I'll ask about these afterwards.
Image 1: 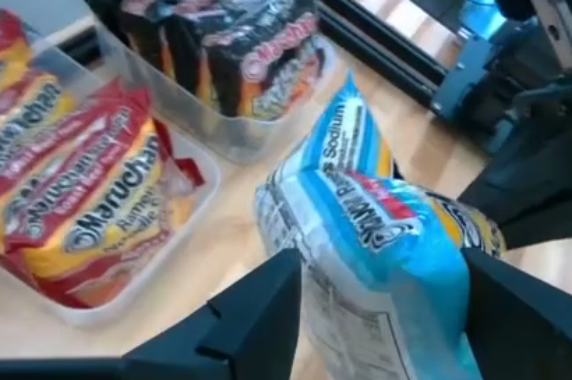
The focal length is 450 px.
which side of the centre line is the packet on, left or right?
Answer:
left
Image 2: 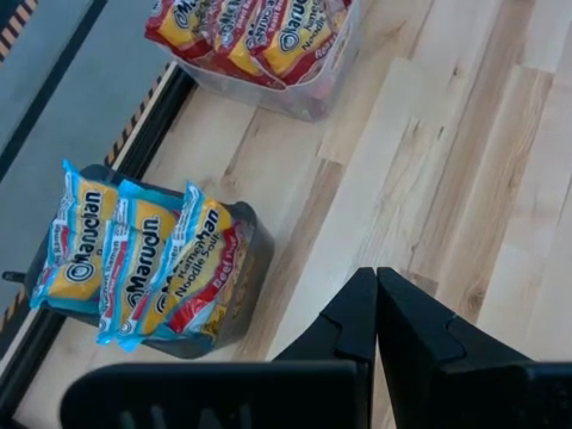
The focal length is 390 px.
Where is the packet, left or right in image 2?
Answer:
left
